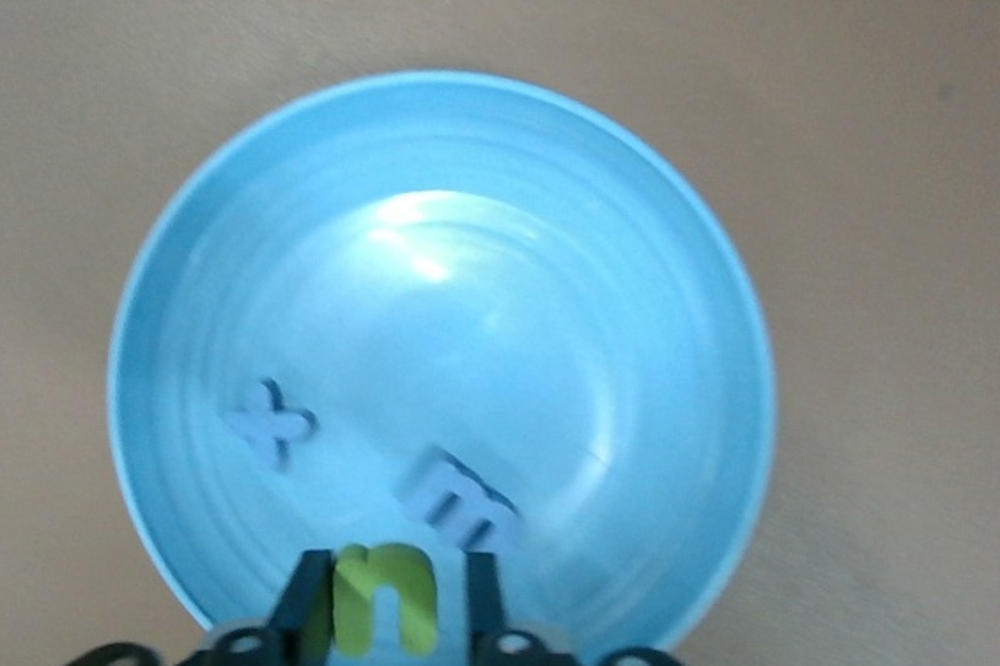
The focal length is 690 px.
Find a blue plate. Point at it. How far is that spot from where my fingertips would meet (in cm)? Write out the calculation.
Where the fingertips would meet: pixel (396, 616), depth ~ 16.4 cm
Blue plate: pixel (427, 273), depth ~ 22.3 cm
Forward = object depth - fingertip depth = 22.3 - 16.4 = 5.9 cm
Right of the fingertips ~ 0.6 cm
Down from the fingertips ~ -8.9 cm
Distance = sqrt(forward**2 + right**2 + down**2) = sqrt(5.9**2 + 0.6**2 + (-8.9)**2) = 10.7 cm
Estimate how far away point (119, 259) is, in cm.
23.5
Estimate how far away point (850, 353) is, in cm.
22.0
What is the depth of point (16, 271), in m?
0.238
